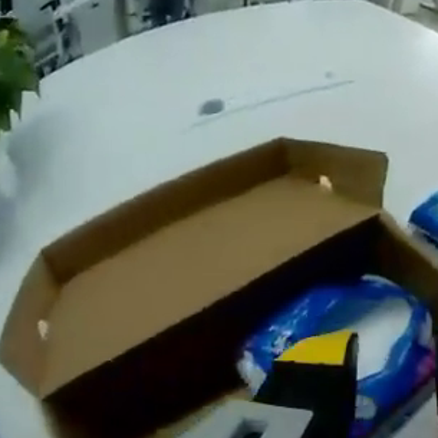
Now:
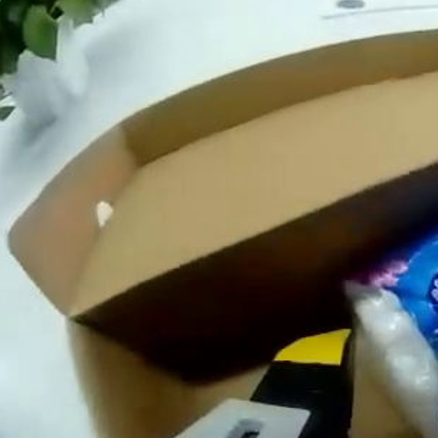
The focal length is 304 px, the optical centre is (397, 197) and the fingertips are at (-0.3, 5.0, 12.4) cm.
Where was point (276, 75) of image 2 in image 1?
[141, 209]
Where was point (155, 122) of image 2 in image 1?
[65, 252]
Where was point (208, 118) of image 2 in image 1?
[101, 246]
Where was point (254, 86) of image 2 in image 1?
[129, 218]
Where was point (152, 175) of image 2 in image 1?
[71, 293]
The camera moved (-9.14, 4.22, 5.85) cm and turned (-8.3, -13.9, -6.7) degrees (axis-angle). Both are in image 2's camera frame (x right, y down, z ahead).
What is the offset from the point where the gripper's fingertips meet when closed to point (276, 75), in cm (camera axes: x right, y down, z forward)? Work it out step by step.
In image 1: (141, 209)
Lens distortion: too large to triangulate
Depth by eye ~ 19.4 cm
Right of the camera ~ -8.8 cm
Down from the camera ~ -8.8 cm
From the fingertips = (right, down, depth) - fingertips = (-8.8, -8.8, 19.4) - (-0.3, 5.0, 12.4) = (-8.5, -13.8, 7.0) cm
Between the fingers? no
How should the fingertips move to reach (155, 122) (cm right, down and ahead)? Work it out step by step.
In image 1: (65, 252)
Lens distortion: too large to triangulate
Depth by eye ~ 16.1 cm
Right of the camera ~ -17.3 cm
Down from the camera ~ -5.3 cm
From the fingertips = (right, down, depth) - fingertips = (-17.3, -5.3, 16.1) - (-0.3, 5.0, 12.4) = (-17.0, -10.3, 3.7) cm
Between the fingers? no
